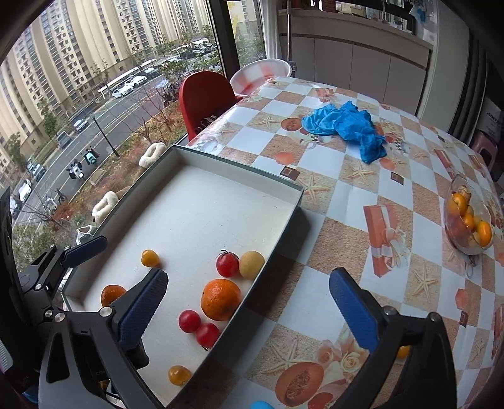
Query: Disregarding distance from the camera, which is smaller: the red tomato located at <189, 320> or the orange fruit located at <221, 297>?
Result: red tomato
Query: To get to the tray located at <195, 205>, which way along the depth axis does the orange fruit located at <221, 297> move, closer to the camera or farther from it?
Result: farther
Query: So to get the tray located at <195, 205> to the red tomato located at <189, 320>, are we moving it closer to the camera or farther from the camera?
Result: closer
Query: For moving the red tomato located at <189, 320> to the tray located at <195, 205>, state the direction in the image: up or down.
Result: up
